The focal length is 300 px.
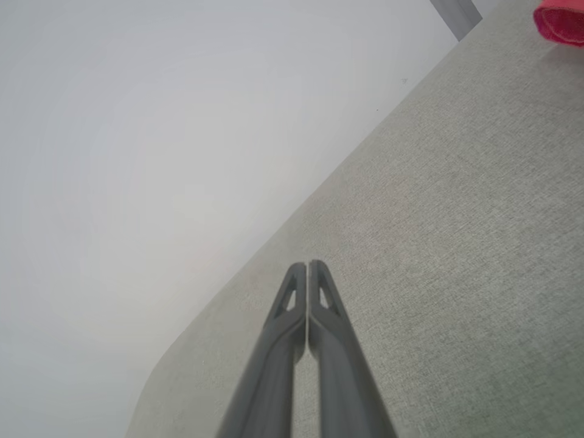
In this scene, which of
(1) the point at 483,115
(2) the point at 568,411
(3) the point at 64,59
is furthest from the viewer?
(3) the point at 64,59

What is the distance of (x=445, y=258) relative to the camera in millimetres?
191

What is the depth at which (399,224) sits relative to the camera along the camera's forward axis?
242 mm

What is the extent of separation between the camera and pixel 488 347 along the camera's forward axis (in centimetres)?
14.7

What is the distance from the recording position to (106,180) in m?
0.529

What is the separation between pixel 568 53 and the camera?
8.01 inches

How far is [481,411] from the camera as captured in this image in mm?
137

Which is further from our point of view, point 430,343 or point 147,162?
point 147,162

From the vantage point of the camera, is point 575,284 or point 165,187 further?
point 165,187

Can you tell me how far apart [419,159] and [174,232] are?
479 mm

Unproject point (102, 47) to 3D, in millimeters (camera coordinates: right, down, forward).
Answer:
(-274, -249, 430)

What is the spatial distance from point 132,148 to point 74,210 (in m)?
0.162

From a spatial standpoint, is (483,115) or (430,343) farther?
(483,115)

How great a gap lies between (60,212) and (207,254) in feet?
0.883

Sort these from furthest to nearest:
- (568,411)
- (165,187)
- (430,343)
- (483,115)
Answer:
1. (165,187)
2. (483,115)
3. (430,343)
4. (568,411)

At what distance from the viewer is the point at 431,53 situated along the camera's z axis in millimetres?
510

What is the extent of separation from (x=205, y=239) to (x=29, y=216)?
30.8 centimetres

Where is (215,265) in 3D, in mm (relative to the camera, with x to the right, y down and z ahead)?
(-159, 97, 632)

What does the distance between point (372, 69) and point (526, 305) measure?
0.490 meters

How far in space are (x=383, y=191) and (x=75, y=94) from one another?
47.9 cm

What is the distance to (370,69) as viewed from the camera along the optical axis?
1.717 feet

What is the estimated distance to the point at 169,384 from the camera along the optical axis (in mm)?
482

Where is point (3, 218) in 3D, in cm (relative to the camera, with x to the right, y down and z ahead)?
(-51.1, -0.2, 52.8)
